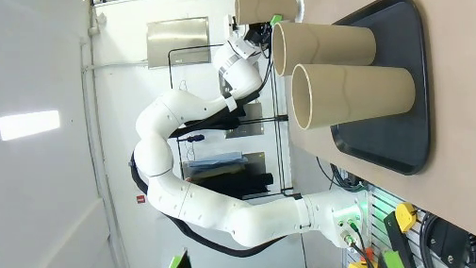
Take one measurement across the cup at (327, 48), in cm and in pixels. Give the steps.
True span ~ 17.0 cm
Endpoints: (272, 48), (375, 48)
Span in pixels = 375 - 272 = 103 px
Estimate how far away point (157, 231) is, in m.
4.24
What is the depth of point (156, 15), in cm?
395.7
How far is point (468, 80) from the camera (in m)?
0.34
